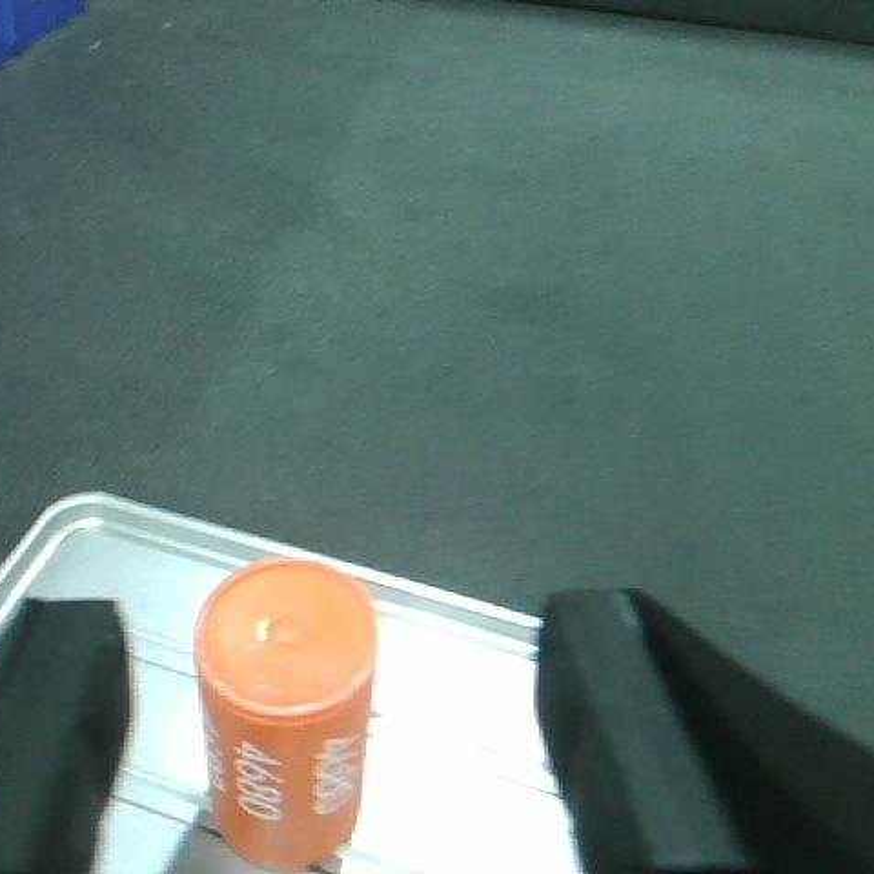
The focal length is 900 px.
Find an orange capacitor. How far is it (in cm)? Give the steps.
Position in the image: (288, 627)
Opposite edges: (204, 713), (368, 713)
Apparent size = 368 - 204 = 164 px
Physical size ~ 3.8 cm
Distance = focal length * physical size / apparent size = 900 * 3.8 / 164 = 20.9 cm
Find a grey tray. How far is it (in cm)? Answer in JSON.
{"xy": [457, 791], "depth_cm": 26.8}
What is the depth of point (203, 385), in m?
0.399
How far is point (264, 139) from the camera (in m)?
0.574
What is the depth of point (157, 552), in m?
0.327
